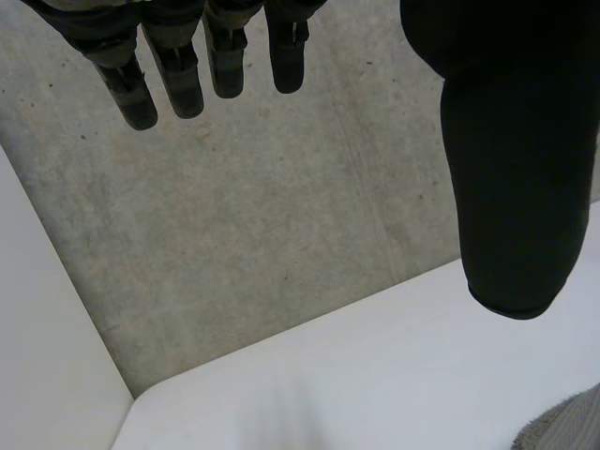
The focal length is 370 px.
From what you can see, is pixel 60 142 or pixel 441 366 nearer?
pixel 441 366

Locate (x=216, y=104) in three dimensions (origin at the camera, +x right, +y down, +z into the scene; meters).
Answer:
(-0.150, -0.218, 0.647)

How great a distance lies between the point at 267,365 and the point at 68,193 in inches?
18.00

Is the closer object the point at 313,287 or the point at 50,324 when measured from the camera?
the point at 50,324

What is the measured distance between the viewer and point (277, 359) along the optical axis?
25.36 inches

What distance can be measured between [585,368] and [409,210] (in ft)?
1.266

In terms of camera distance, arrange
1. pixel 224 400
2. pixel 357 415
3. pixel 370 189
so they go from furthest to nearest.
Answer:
pixel 370 189, pixel 224 400, pixel 357 415

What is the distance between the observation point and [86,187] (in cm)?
63.8

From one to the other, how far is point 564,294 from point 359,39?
0.542m

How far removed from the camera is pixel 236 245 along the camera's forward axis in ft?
2.279

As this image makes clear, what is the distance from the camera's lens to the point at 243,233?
693 mm

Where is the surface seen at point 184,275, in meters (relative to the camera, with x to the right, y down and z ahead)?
(-0.219, 0.088, 0.689)

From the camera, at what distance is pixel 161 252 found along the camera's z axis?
67.6cm

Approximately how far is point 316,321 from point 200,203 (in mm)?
318

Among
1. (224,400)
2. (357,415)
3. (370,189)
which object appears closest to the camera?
(357,415)

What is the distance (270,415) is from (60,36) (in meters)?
0.678

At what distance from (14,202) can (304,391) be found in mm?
537

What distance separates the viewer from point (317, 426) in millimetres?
469

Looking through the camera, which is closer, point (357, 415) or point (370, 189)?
point (357, 415)

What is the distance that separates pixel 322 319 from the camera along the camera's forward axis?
721 mm

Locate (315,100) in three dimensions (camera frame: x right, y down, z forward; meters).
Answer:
(0.027, -0.233, 0.672)

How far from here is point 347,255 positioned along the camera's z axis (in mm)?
731

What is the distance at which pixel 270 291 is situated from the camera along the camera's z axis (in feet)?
2.359
